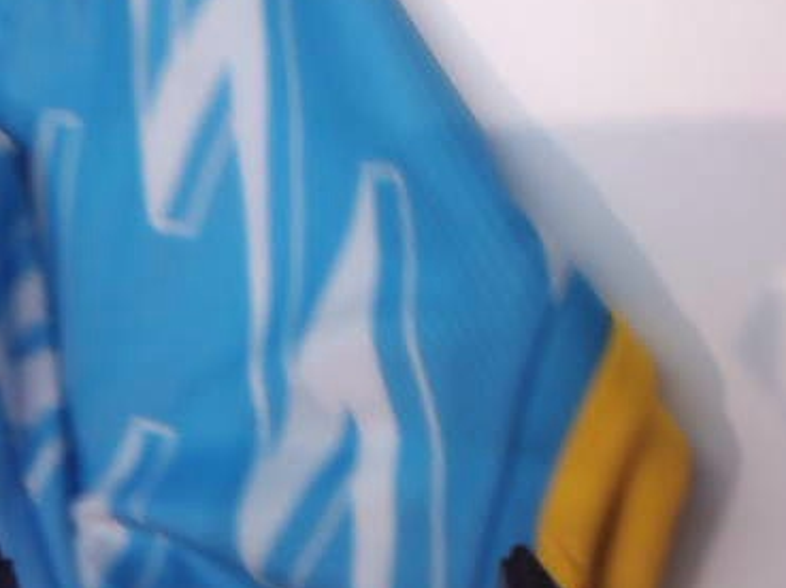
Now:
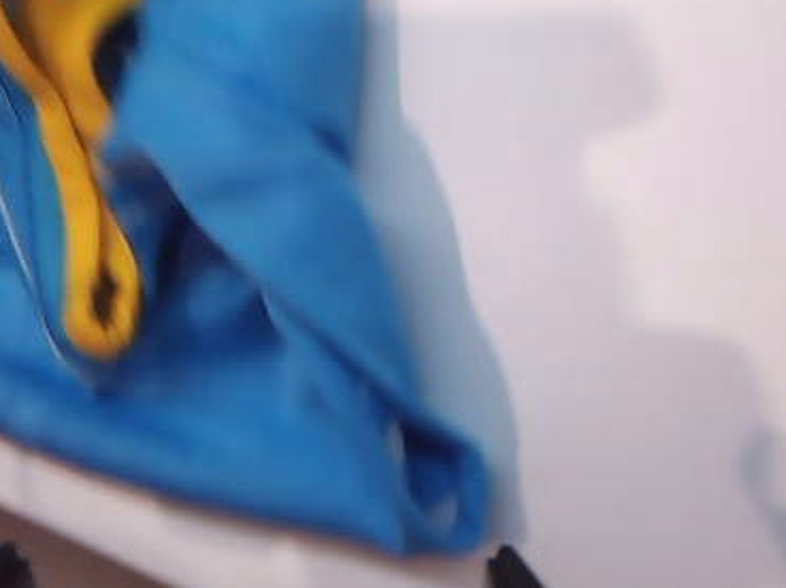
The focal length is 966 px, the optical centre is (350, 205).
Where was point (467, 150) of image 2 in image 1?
out of view
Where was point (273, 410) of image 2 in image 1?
out of view
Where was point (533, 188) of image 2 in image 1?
out of view
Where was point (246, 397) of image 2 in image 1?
out of view
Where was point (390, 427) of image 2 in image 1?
out of view
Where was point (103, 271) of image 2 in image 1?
out of view
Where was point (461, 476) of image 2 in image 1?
out of view
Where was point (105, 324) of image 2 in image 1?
out of view
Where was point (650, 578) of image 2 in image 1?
out of view
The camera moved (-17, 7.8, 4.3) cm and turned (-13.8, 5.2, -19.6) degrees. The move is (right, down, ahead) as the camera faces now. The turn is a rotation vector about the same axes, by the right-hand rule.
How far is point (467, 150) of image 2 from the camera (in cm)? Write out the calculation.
Same point in image 1: out of view, so can't triangulate
Depth by eye ≈ 22.9 cm
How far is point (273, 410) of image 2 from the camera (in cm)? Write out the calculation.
Same point in image 1: out of view, so can't triangulate
Depth by eye ≈ 23.8 cm
